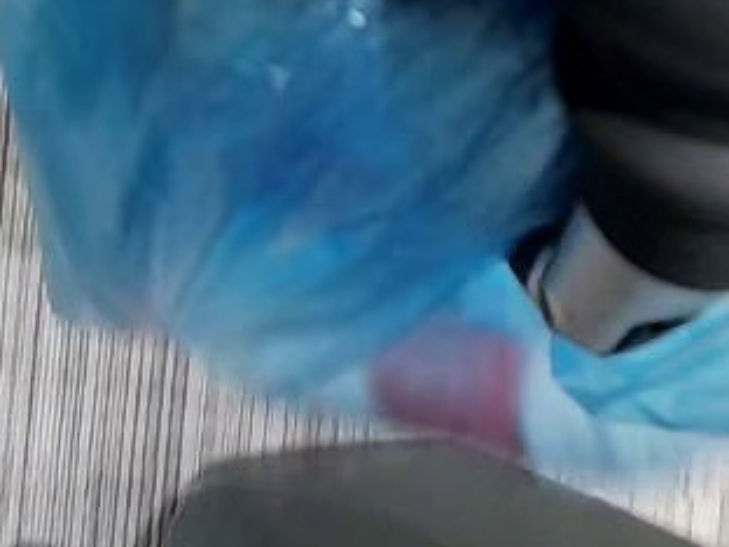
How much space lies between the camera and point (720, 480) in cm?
76.3

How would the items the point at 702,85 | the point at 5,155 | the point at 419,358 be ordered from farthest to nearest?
1. the point at 5,155
2. the point at 419,358
3. the point at 702,85

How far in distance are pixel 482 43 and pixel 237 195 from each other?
0.172ft

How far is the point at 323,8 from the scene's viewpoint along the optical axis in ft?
0.283

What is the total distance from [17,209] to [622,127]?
0.545 m

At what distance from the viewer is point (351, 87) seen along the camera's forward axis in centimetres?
8.9

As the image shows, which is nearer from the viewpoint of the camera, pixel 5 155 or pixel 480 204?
pixel 480 204

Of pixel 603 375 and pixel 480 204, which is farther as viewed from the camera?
pixel 603 375

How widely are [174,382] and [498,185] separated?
1.724ft

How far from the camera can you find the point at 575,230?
0.263 ft

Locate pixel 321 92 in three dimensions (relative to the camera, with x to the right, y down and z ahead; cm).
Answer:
(-0.5, -2.3, 9.1)

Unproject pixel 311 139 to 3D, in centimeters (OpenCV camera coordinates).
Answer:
(-0.6, -1.8, 9.5)

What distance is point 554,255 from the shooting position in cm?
8.9

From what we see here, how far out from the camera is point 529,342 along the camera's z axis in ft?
0.417

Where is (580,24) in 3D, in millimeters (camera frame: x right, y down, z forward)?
(19, -22, 59)

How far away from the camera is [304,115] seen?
94mm

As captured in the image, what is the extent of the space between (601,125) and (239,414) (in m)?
0.559

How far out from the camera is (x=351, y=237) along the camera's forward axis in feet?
0.339

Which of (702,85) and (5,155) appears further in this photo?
(5,155)

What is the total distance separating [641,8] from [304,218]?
6.1cm

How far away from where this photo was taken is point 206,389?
1.929 feet

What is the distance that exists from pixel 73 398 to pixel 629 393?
50.0cm

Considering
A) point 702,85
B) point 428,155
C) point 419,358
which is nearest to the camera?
point 702,85
